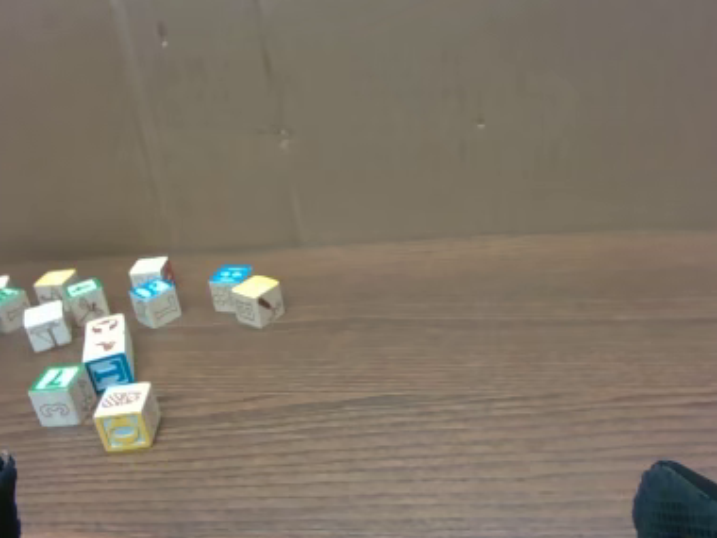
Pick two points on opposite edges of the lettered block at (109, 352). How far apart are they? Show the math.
True size: about 3.4 cm
Edges: (83, 359), (130, 347)
Apparent size = sqrt((130 - 83)^2 + (359 - 347)^2) = 49 px
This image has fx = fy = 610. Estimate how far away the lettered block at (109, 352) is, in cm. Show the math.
Depth = focal length * true size / apparent size = 610 * 3.4 / 49 = 42.3 cm
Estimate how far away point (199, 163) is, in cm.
63.5
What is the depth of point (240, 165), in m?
0.63
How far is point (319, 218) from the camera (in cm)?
64.0
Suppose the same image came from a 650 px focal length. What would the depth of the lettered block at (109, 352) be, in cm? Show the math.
Depth = focal length * true size / apparent size = 650 * 3.4 / 49 = 45.1 cm
